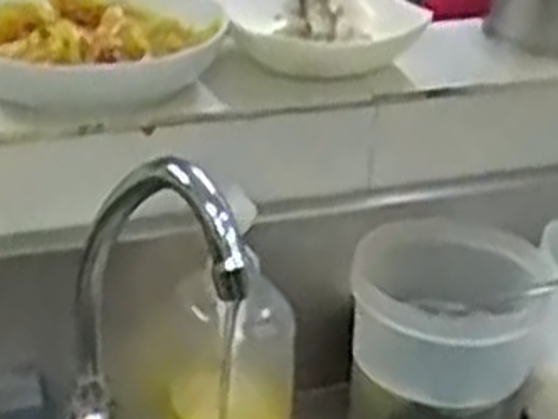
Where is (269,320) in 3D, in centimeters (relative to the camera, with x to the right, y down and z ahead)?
(-0.6, 7.6, 81.1)

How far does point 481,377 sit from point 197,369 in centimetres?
20.5

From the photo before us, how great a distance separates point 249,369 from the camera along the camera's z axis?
833 millimetres

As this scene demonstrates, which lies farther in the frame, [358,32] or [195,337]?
[358,32]

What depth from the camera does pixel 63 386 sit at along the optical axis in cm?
82.2

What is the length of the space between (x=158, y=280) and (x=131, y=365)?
0.073 meters

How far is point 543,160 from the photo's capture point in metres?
1.023

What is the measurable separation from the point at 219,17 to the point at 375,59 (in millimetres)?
131

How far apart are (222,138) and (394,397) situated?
9.26 inches

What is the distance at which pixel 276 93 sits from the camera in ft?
2.901

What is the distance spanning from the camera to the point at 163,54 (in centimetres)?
82.8

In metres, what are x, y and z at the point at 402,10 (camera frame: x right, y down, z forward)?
(0.100, -0.160, 0.944)

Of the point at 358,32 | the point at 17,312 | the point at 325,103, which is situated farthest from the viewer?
the point at 358,32

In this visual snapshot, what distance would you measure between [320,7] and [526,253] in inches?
10.96

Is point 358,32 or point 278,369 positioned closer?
point 278,369

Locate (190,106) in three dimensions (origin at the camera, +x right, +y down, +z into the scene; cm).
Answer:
(-6.5, -7.6, 87.4)

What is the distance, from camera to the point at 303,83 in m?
0.879

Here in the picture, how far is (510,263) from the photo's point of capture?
0.871m

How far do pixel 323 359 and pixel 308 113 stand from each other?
0.621 feet

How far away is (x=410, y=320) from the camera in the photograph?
2.656 feet

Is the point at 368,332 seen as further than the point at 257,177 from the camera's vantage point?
No

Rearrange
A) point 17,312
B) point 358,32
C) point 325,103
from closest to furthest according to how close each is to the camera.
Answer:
point 17,312 < point 325,103 < point 358,32

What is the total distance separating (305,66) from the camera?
87.5 cm
